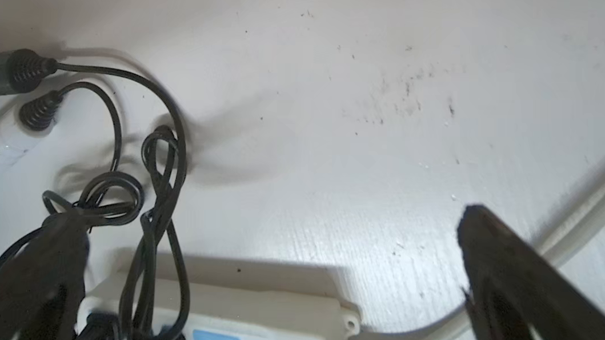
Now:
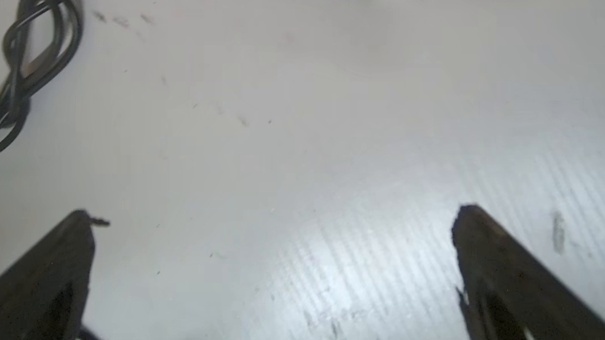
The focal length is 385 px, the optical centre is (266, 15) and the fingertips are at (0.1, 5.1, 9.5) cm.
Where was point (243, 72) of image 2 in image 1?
out of view
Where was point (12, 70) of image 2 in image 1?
out of view
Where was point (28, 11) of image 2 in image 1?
out of view
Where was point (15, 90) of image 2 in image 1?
out of view
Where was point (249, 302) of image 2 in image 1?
[328, 59]
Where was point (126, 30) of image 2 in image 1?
out of view
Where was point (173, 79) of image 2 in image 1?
out of view
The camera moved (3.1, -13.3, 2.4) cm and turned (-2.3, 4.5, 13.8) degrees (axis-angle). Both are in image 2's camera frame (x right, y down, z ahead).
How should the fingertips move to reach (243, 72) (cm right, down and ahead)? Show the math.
In image 1: out of view, so can't triangulate
Estimated depth: about 18.7 cm
Right of the camera: about -1.1 cm
Down from the camera: about 2.6 cm
From the fingertips = (right, down, depth) - fingertips = (-1.1, 2.6, 18.7) - (0.1, 5.1, 9.5) = (-1.2, -2.5, 9.2) cm
Between the fingers? no
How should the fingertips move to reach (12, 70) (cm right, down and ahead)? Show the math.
In image 1: out of view, so can't triangulate
Estimated depth: about 22.3 cm
Right of the camera: about -14.8 cm
Down from the camera: about 2.9 cm
From the fingertips = (right, down, depth) - fingertips = (-14.8, 2.9, 22.3) - (0.1, 5.1, 9.5) = (-14.9, -2.2, 12.8) cm
Between the fingers? no
